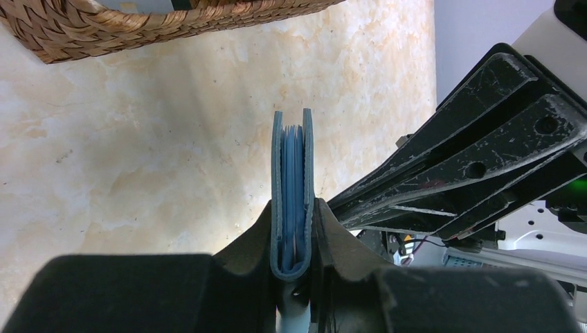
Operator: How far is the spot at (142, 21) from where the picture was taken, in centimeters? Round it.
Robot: 10cm
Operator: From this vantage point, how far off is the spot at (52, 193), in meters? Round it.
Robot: 0.15m
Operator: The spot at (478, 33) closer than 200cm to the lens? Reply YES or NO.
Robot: YES
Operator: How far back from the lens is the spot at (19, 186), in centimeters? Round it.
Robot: 14cm
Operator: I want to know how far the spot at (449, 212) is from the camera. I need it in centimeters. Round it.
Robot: 18cm
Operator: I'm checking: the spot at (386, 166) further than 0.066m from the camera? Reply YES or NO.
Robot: YES
